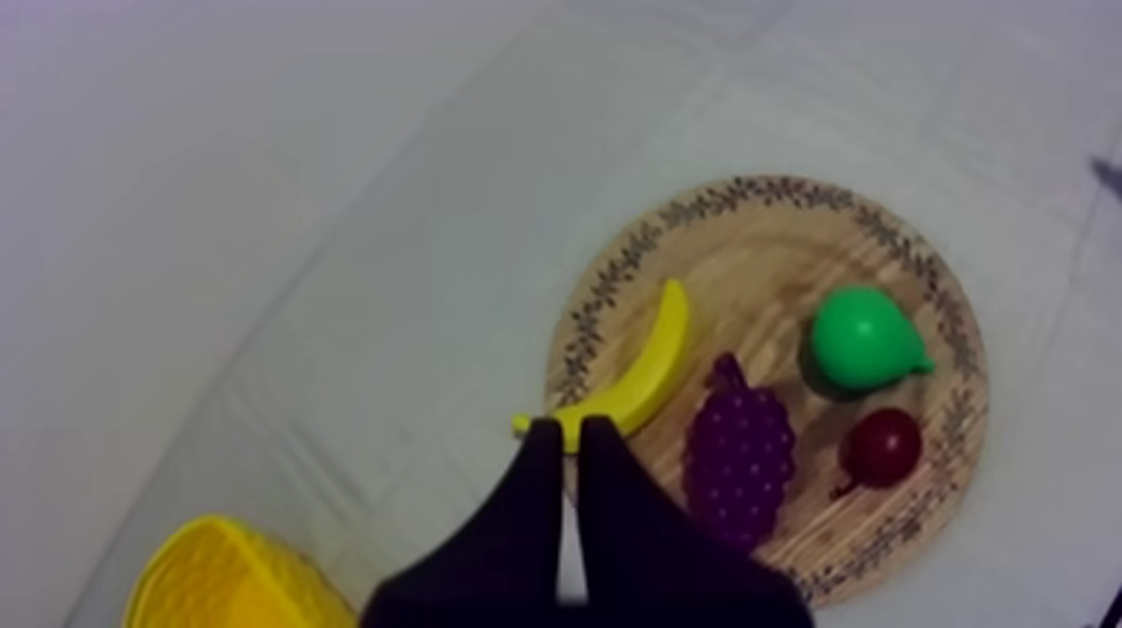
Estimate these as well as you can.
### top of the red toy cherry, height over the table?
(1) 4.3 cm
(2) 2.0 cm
1

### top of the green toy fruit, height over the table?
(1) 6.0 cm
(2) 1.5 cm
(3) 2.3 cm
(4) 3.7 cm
1

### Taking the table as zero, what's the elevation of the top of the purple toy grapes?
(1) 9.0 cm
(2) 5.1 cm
2

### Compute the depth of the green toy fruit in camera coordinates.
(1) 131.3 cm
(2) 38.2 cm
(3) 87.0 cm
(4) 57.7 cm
2

